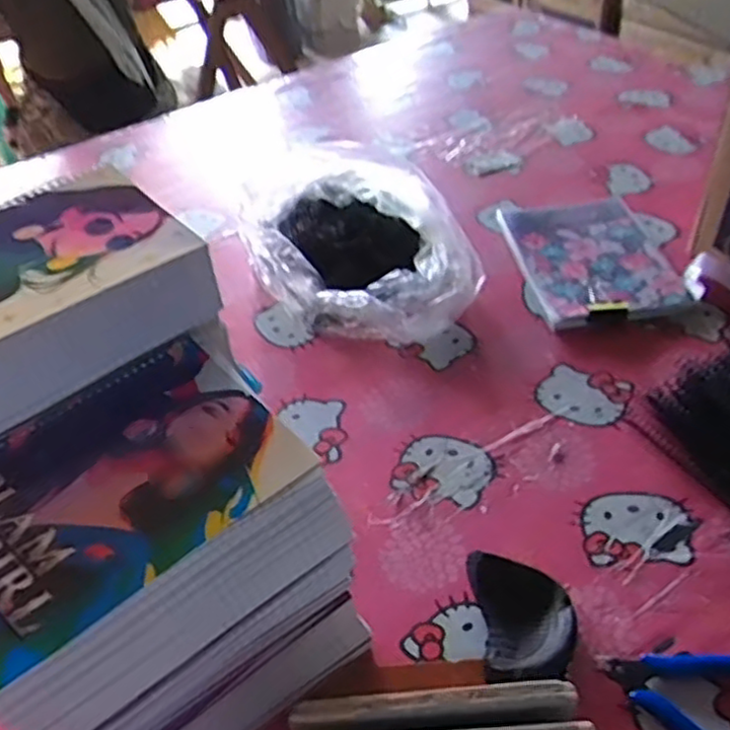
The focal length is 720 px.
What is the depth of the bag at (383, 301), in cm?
83.0
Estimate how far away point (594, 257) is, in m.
0.81
